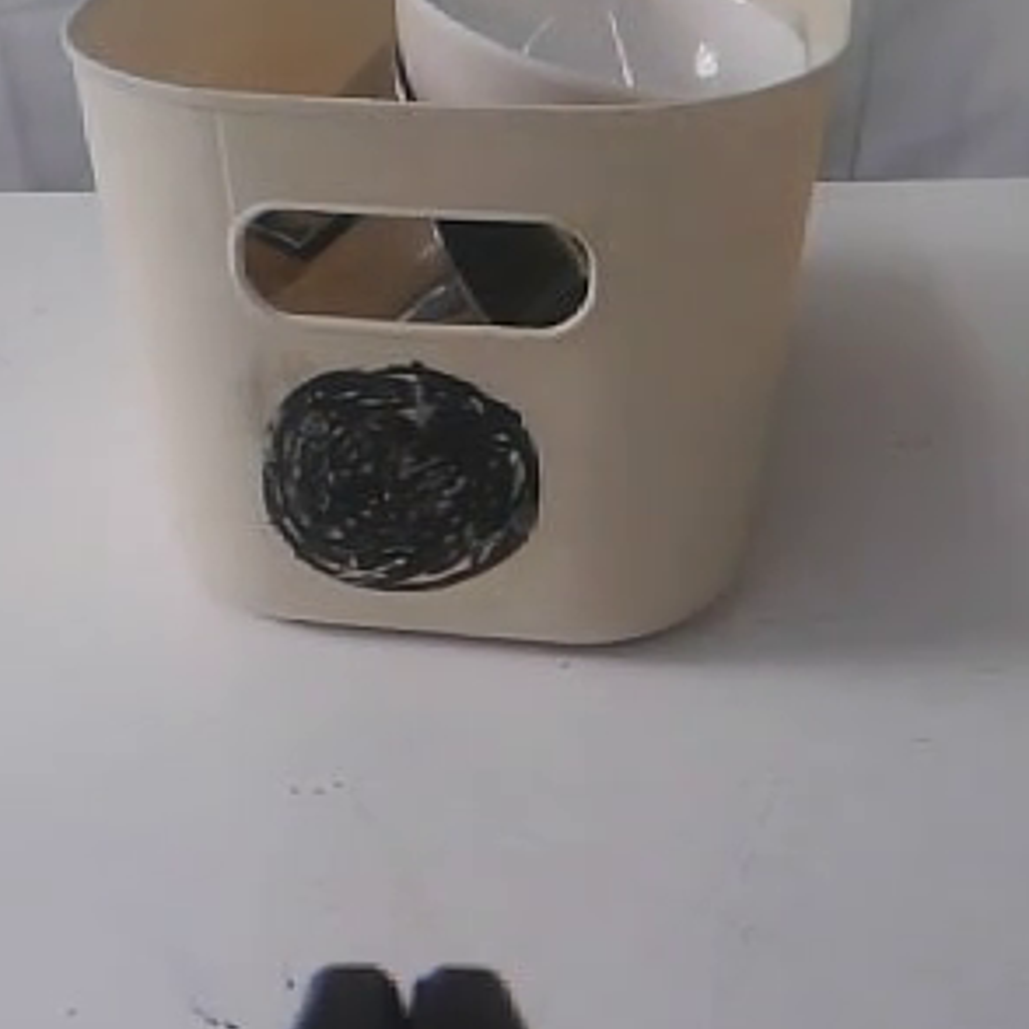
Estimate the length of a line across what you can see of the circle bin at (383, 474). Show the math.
True span ≈ 15.6 cm
Opposite edges: (113, 257), (799, 257)
Apparent span = 799 − 113 = 686 px
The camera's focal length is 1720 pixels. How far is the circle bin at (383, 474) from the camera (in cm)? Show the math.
Distance = focal length × true span ÷ apparent span = 1720 × 15.6 ÷ 686 = 39.1 cm
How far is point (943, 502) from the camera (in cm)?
49.7
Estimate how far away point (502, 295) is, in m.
0.39
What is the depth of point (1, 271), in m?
0.65
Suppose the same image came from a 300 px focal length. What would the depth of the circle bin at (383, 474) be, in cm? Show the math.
Distance = focal length × true span ÷ apparent span = 300 × 15.6 ÷ 686 = 6.8 cm
